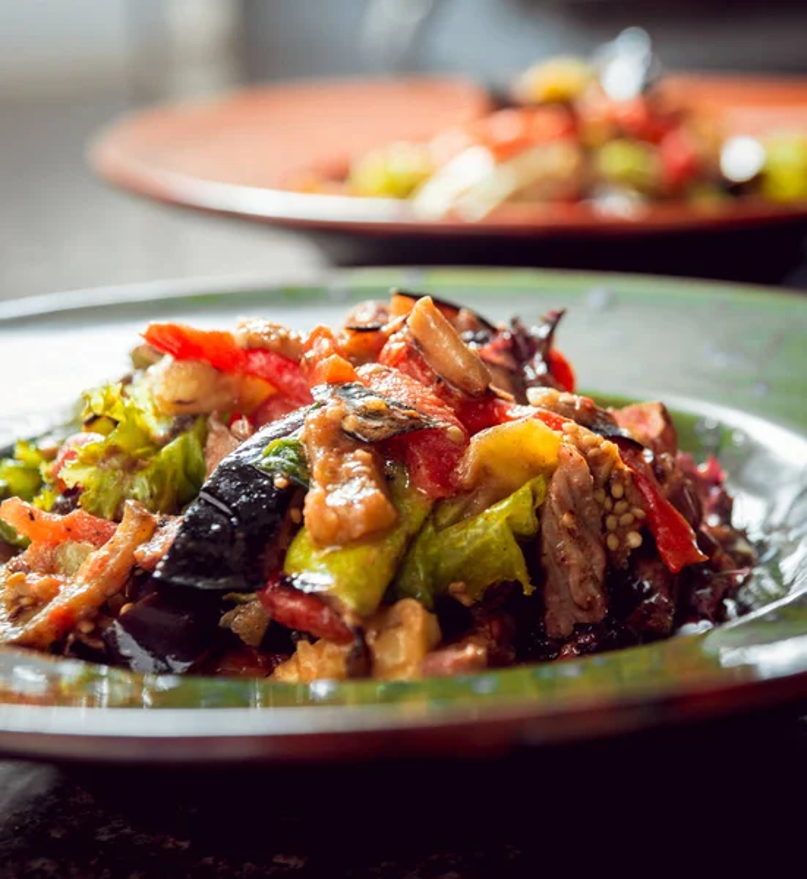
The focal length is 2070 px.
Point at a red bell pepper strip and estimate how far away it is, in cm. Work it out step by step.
Location: (229, 356)
Endpoints: (147, 328), (306, 384)
Size in pixels = √((306 − 147)² + (384 − 328)²) = 169 px
True size ≈ 3.9 cm
Depth = focal length × true size ÷ size in pixels = 2070 × 3.9 ÷ 169 = 47.8 cm
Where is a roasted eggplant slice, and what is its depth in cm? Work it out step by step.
Location: (233, 520)
Endpoints: (194, 588), (298, 409)
Size in pixels = √((298 − 194)² + (588 − 409)²) = 207 px
True size ≈ 4.2 cm
Depth = focal length × true size ÷ size in pixels = 2070 × 4.2 ÷ 207 = 42.0 cm
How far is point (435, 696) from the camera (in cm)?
34.8
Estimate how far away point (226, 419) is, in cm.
48.0
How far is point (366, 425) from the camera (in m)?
0.43
